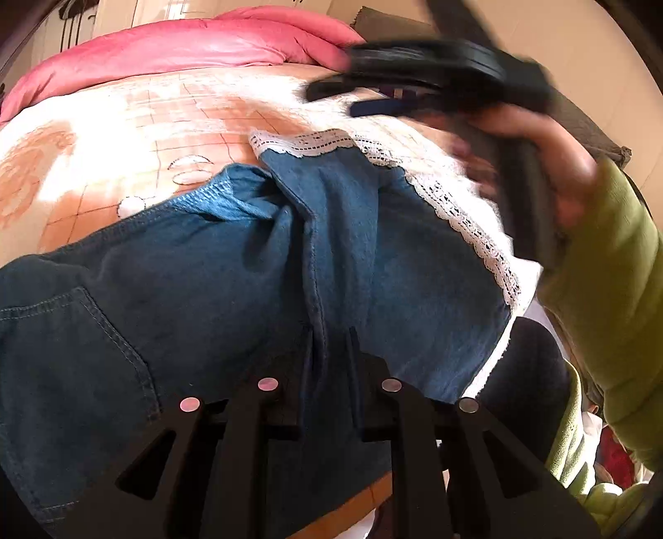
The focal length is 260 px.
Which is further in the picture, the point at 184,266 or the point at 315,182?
the point at 315,182

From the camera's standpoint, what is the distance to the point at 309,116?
13.92 inches

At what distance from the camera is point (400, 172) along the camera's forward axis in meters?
0.279

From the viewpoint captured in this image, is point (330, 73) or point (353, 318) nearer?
point (353, 318)

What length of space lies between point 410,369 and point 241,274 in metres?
0.110

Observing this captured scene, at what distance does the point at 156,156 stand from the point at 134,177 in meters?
0.039

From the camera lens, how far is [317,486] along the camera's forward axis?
0.084 metres

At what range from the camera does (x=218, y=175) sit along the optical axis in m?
0.142

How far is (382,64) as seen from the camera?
4.26 inches

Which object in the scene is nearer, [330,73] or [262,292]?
[262,292]

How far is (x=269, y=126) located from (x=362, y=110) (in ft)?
0.449

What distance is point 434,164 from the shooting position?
0.389 metres

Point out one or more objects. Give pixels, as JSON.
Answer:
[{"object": "white lace hem", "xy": [468, 224]}]

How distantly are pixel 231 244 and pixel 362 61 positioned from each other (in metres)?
0.135

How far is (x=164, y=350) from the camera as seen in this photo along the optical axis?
0.306 ft

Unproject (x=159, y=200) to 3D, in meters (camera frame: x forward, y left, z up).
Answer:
(0.162, 0.133, 0.057)

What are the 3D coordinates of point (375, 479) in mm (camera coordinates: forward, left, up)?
(96, -23, -103)

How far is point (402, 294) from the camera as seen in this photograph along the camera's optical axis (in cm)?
16.7
